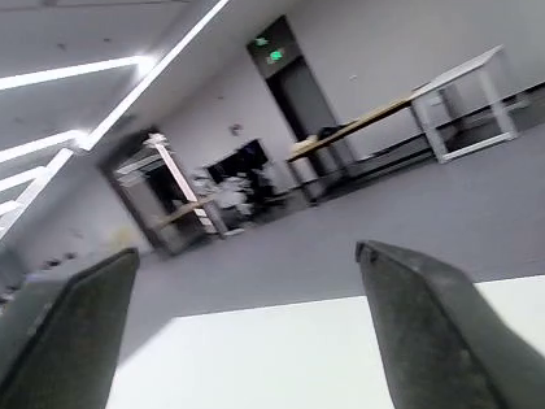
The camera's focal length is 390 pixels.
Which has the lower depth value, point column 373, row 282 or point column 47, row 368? point column 47, row 368
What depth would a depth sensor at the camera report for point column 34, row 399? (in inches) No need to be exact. 2 inches
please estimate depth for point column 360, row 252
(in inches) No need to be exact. 4 inches
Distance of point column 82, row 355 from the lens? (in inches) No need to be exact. 3 inches
